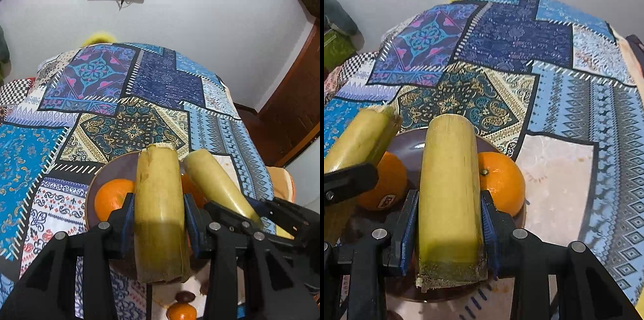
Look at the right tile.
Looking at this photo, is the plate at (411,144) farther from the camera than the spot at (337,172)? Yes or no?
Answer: yes
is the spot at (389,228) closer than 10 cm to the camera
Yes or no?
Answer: yes
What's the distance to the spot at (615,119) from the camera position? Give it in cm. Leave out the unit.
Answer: 22.3
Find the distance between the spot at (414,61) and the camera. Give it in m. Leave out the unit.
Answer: 0.351
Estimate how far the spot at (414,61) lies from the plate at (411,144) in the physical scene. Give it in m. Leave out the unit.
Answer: 0.228
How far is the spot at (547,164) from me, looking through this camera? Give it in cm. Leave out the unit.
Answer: 21.3
